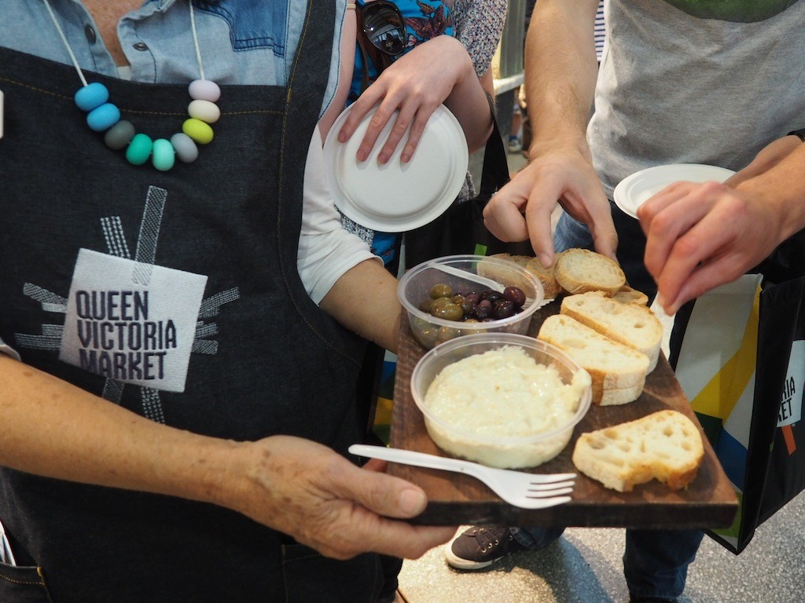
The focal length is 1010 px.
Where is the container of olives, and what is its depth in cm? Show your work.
Position in the image: (468, 298)
Edge pixels: (402, 301), (543, 294)
Apparent size = √((543 − 402)² + (301 − 294)²) = 141 px
True size ≈ 12.1 cm
Distance from the camera = focal length × true size ÷ apparent size = 1010 × 12.1 ÷ 141 = 86.7 cm
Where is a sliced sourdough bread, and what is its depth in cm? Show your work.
Position in the image: (641, 452)
Edge pixels: (572, 458), (703, 445)
Apparent size = √((703 − 572)² + (458 − 445)²) = 132 px
True size ≈ 9.0 cm
Distance from the camera = focal length × true size ÷ apparent size = 1010 × 9.0 ÷ 132 = 68.9 cm
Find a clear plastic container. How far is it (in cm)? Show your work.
Position in the image: (501, 444)
Edge pixels: (410, 388), (582, 416)
Apparent size = √((582 − 410)² + (416 − 388)²) = 174 px
True size ≈ 12.4 cm
Distance from the camera = focal length × true size ÷ apparent size = 1010 × 12.4 ÷ 174 = 72.0 cm
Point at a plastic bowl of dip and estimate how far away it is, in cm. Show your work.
Position in the image: (501, 399)
Edge pixels: (410, 388), (589, 407)
Apparent size = √((589 − 410)² + (407 − 388)²) = 180 px
True size ≈ 13.2 cm
Distance from the camera = focal length × true size ÷ apparent size = 1010 × 13.2 ÷ 180 = 74.1 cm
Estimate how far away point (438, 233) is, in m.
1.04
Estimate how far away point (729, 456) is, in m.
0.96
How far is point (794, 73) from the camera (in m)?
0.98
